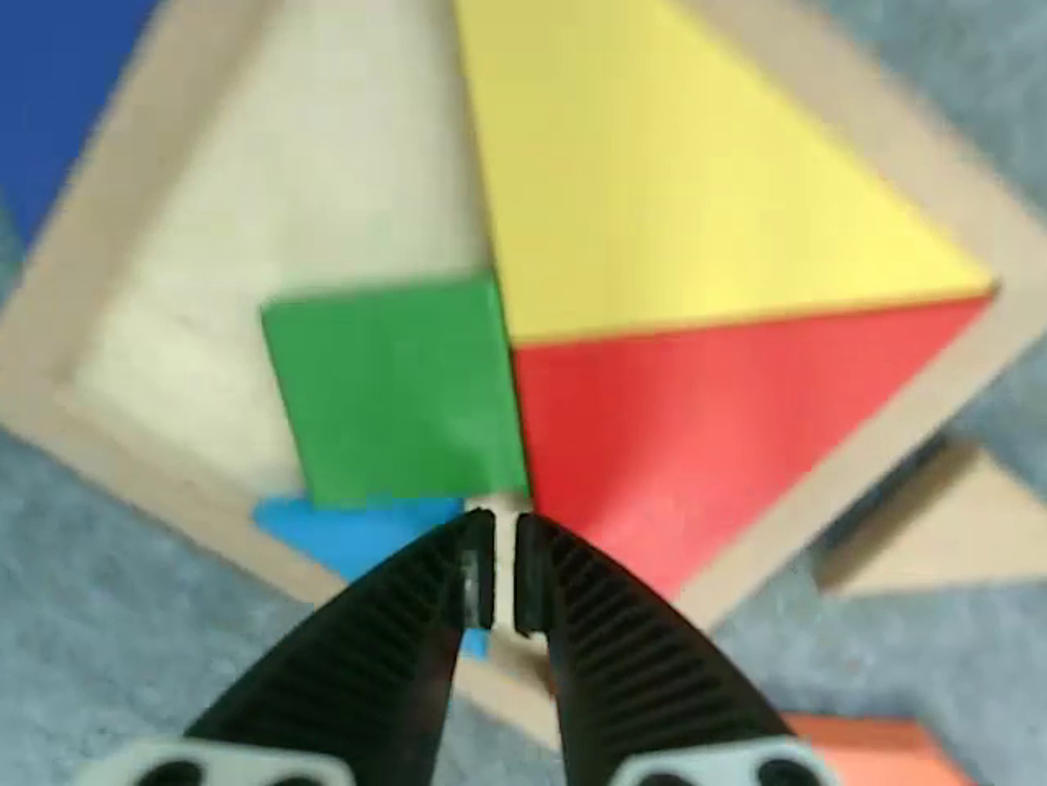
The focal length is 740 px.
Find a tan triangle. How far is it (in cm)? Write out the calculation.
Pixel: (961, 524)
Edge pixels: (924, 465), (936, 586)
Apparent size = √((936 - 924)² + (586 - 465)²) = 122 px
Real size ≈ 2.0 cm
Distance = focal length · real size / apparent size = 740 · 2.0 / 122 = 12.1 cm
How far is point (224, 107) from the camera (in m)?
0.097
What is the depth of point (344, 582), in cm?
12.3
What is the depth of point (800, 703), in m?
0.141
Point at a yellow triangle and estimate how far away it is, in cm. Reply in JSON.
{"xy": [666, 192], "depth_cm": 9.5}
